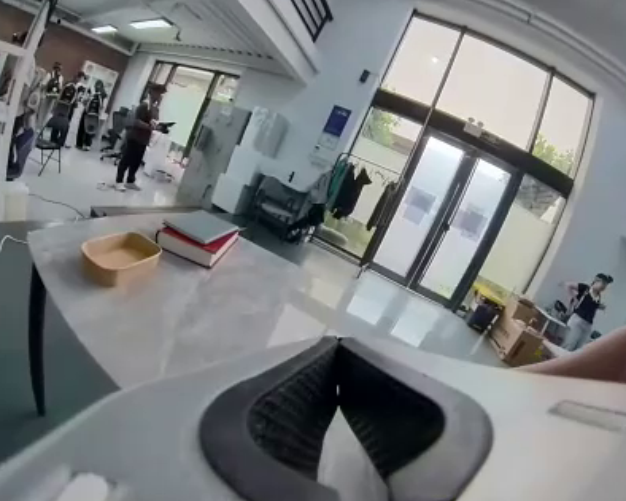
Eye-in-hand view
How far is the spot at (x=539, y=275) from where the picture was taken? Approximately 2.69 metres.
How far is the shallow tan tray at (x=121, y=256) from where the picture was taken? Approximately 0.49 metres.
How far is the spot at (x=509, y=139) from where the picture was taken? Approximately 2.68 metres.
